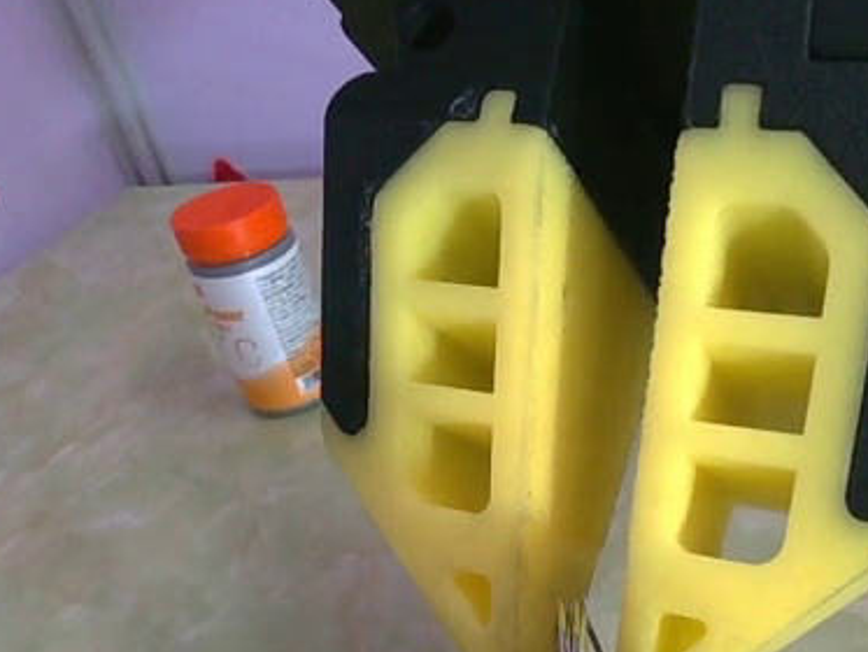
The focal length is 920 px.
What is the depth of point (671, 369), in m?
0.088
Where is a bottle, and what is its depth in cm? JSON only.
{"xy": [231, 234], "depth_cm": 41.7}
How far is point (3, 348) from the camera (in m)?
0.588
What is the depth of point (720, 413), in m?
0.092
